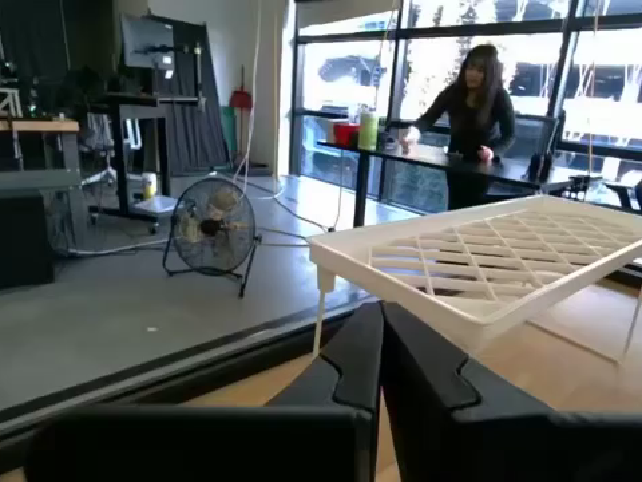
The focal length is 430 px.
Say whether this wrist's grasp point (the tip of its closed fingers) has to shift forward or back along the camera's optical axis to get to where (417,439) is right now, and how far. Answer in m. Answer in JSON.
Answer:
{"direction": "back", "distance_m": 0.039}

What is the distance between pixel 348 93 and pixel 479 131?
7.970 feet

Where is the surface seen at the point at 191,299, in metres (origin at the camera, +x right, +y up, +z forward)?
(-0.686, -0.311, 2.330)

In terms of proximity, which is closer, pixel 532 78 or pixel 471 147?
pixel 471 147

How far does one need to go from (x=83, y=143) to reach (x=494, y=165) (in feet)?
10.765

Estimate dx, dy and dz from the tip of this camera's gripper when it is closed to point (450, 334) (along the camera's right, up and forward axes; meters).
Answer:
(0.048, -0.024, 0.096)

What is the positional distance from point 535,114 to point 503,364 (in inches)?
136.20

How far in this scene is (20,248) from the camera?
2.265 metres

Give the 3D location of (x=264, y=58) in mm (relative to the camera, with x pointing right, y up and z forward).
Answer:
(-649, 2098, 5011)

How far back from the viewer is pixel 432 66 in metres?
3.900

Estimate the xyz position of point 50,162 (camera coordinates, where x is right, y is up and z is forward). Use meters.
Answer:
(-1.562, 0.451, 2.543)

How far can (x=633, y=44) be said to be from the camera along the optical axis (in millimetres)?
2880

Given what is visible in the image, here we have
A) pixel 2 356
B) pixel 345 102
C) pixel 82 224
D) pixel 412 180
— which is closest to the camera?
pixel 2 356

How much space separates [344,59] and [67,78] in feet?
8.451

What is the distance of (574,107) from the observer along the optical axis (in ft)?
10.426

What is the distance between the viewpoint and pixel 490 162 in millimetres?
2343

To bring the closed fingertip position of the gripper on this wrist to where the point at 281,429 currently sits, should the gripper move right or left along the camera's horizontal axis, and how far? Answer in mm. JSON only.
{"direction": "left", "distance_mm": 17}

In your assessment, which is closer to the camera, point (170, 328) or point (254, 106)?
point (170, 328)

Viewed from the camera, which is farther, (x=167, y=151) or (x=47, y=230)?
(x=167, y=151)

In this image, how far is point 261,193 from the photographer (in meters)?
4.613

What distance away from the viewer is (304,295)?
2.454 metres

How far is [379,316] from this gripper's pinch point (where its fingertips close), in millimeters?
16

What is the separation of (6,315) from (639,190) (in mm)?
3688

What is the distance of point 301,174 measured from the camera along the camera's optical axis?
17.353 ft

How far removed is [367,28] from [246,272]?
2989 mm

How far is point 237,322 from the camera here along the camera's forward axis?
2126mm

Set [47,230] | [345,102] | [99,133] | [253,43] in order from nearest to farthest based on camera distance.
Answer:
[47,230]
[99,133]
[345,102]
[253,43]
